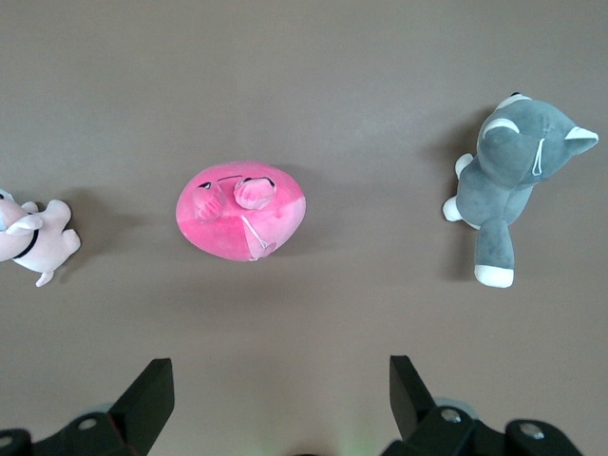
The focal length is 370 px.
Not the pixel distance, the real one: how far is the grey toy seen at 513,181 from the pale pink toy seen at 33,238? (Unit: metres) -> 0.711 metres.
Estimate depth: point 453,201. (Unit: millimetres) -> 599 millimetres.
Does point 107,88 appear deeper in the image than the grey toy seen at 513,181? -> Yes.
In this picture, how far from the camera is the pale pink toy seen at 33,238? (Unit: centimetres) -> 56.6 centimetres.
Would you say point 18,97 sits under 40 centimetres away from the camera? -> No.
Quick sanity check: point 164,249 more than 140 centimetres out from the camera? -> No.
